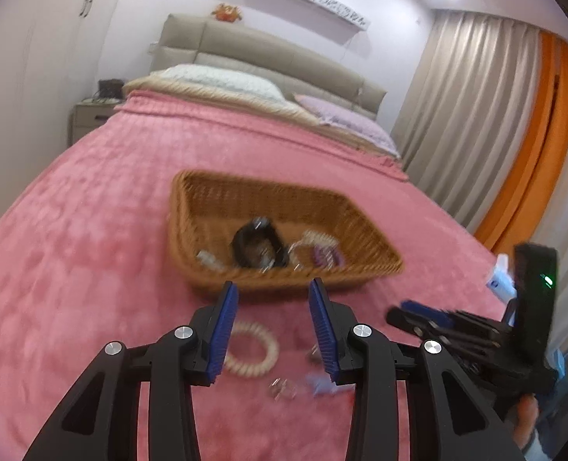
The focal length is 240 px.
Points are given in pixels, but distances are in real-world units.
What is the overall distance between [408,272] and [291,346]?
30.9cm

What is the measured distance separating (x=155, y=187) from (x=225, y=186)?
12.8 cm

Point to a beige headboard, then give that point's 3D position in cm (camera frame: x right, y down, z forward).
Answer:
(266, 58), at (-10.9, -120.9, 137.7)

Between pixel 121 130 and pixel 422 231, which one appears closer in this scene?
pixel 121 130

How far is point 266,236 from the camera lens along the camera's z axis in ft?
0.898

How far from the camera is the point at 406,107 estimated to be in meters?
2.068

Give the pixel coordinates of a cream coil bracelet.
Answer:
[251,350]

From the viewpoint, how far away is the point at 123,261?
210 mm

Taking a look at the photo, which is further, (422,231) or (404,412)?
(422,231)

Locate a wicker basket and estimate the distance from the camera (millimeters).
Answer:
[368, 238], 356 millimeters

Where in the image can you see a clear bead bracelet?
(313, 240)

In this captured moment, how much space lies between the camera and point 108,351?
61 millimetres

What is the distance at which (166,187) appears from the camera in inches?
13.97

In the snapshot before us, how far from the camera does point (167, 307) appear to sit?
19.4 cm

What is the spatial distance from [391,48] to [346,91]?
33.37 inches

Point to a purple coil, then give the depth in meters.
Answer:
[329,256], 0.310 meters

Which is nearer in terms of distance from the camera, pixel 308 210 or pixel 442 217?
pixel 308 210

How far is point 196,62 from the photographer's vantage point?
4.020 ft

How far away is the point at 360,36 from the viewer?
1561 millimetres

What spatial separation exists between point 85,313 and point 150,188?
0.239 meters

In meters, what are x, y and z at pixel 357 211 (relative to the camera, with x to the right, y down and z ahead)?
(0.121, -0.030, 0.386)

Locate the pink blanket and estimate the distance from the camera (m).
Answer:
(79, 281), 0.165 m

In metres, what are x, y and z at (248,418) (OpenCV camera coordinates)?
(-0.025, 0.143, 0.139)
